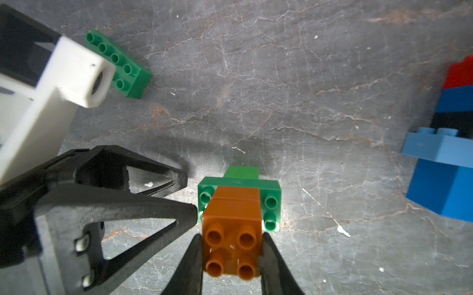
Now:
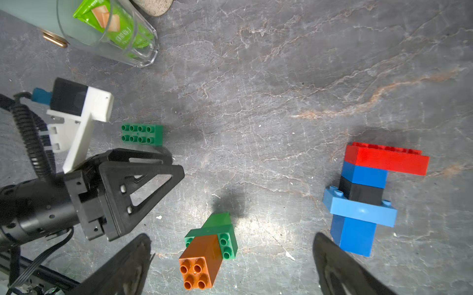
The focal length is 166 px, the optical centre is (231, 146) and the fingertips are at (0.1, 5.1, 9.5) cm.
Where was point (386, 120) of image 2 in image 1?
out of view
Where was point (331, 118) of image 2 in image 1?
[432, 22]
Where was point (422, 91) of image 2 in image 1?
out of view
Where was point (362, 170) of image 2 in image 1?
out of view
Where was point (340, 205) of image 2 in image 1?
[454, 149]
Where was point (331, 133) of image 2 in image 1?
[429, 46]
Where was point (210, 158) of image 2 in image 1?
[231, 92]
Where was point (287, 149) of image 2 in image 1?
[355, 75]
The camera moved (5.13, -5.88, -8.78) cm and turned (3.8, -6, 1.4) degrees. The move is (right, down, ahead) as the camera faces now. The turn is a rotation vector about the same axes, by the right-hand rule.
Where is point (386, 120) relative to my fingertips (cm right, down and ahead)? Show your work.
In image 1: out of view, so can't triangulate
Depth ≈ 20.1 cm
Right of the camera ≈ 18.8 cm
Down from the camera ≈ -3.0 cm
Offset = (right, down, depth) - fingertips = (18.8, -3.0, 20.1) - (0.1, 5.1, 9.5) = (18.7, -8.1, 10.6) cm
Between the fingers? no
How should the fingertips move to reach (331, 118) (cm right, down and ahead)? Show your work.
In image 1: (432, 22)
Lens distortion: small
Without the rotation = (432, 22) rotated by (-3.8, 6, -1.4) degrees = (465, 17)
Shift in x = 465 - 331 = 134 px
Pixels from centre = 465 - 231 = 234 px
Depth = (focal length × move right - pixels from centre × move ahead) / shift = (166 × 5.13 - 234 × (-8.78)) / 134 = (851.58 - (-2054.52)) / 134 = 2906.1 / 134 = 21.7 cm
Right of the camera = (x - centre x) × depth / focal length = (331 - 231) × 21.7 / 166 = 13.1 cm
Down from the camera = (y - centre y) × depth / focal length = (118 - 146) × 21.7 / 166 = -3.7 cm
Offset = (right, down, depth) - fingertips = (13.1, -3.7, 21.7) - (0.1, 5.1, 9.5) = (13.0, -8.8, 12.2) cm
Between the fingers? no
